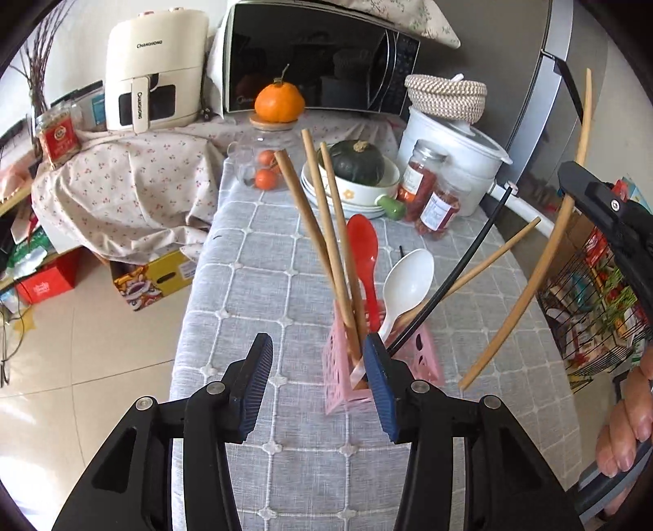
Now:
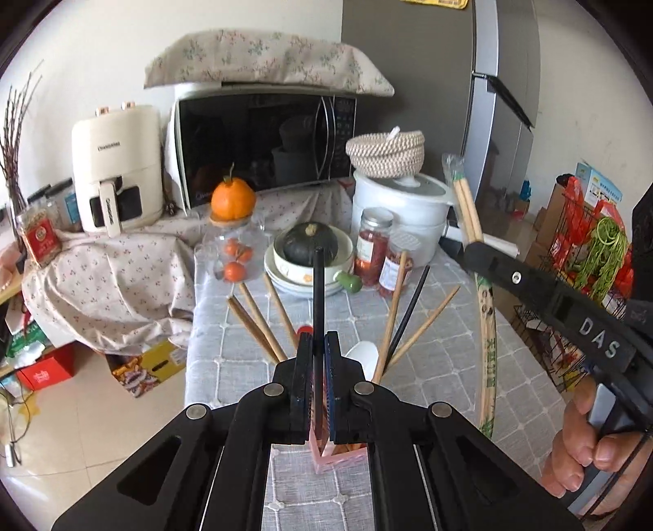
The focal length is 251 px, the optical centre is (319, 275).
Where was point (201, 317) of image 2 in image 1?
[221, 220]
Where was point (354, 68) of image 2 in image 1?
[422, 12]
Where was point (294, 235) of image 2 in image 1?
[340, 148]
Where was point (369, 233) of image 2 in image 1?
[420, 164]
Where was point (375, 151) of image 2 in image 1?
[437, 88]
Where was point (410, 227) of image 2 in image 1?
[461, 171]
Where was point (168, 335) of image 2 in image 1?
[180, 245]
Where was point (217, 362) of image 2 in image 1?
[232, 268]
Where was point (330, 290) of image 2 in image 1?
[369, 212]
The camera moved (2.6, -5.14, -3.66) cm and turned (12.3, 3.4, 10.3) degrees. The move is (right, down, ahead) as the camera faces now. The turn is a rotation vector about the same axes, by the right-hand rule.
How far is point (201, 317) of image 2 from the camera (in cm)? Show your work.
Match in image 1: (221, 220)
Lens distortion: too large to triangulate
Depth: about 40.8 cm
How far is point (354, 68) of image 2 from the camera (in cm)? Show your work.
Match in image 1: (422, 12)
Lens distortion: too large to triangulate
Depth: about 46.8 cm
